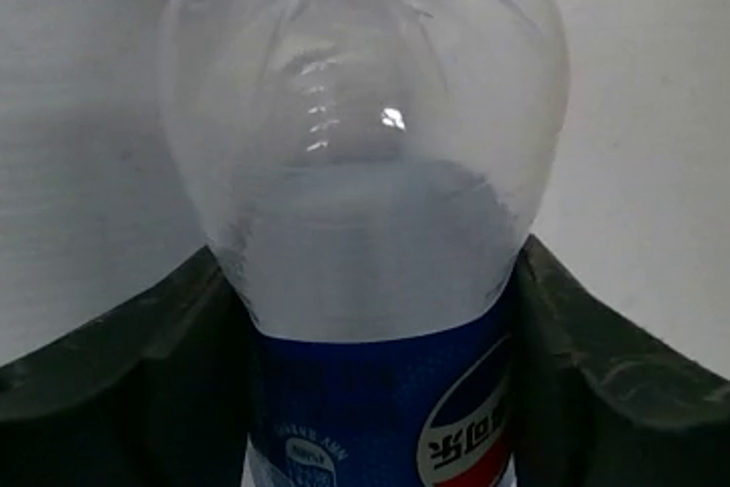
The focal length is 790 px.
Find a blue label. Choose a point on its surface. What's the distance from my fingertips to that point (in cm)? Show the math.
Where the fingertips would meet: at (384, 247), depth ≈ 14.9 cm
Blue label: at (381, 451), depth ≈ 11.3 cm
Forward = object depth − fingertip depth = 11.3 − 14.9 = -3.6 cm
Right of the fingertips ≈ 0.1 cm
Down from the fingertips ≈ 2.5 cm
Distance = √(forward² + right² + down²) = √((-3.6)² + 0.1² + 2.5²) = 4.4 cm
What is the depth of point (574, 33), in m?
0.185
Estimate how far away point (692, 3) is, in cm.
19.3
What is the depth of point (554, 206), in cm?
19.7
